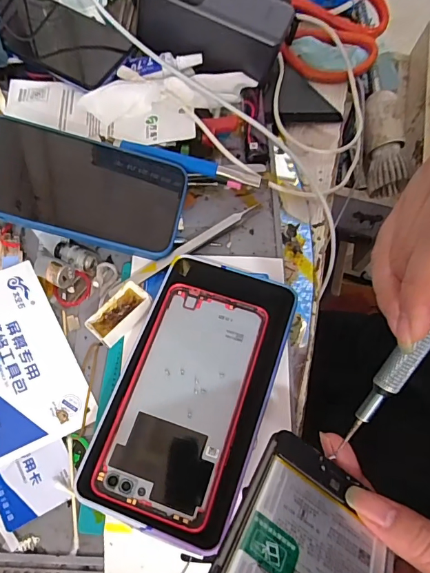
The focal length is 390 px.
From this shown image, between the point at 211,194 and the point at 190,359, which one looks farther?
the point at 211,194

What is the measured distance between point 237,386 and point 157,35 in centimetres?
34.7

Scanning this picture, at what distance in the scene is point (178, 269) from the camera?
304mm

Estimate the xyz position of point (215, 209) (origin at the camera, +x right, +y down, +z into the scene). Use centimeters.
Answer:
(-0.3, -6.1, 35.8)

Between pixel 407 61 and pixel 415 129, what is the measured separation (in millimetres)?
171

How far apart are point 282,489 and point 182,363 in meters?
0.114

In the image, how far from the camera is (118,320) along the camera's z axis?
0.925 feet

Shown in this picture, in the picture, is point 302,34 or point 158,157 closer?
point 158,157

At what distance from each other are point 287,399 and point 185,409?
7.3 centimetres

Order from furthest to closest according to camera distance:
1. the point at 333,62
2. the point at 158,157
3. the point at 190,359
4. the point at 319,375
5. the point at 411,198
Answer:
the point at 319,375 → the point at 333,62 → the point at 158,157 → the point at 190,359 → the point at 411,198

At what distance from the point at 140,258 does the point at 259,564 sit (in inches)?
9.16

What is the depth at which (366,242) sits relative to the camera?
658 millimetres

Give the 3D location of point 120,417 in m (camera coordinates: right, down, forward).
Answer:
(-0.063, 0.087, 0.242)

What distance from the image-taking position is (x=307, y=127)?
0.421 metres

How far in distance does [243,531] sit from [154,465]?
0.238 meters

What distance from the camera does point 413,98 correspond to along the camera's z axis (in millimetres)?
683

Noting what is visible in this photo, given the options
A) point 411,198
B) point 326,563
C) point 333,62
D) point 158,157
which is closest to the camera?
point 326,563

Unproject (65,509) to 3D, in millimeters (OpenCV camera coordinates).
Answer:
(-98, 145, 224)

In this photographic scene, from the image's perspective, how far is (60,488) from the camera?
22.5 centimetres

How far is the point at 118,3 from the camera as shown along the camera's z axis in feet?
1.448

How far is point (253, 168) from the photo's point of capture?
0.370 m

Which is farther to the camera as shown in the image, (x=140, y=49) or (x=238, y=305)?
(x=140, y=49)

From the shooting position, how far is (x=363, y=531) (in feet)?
0.577
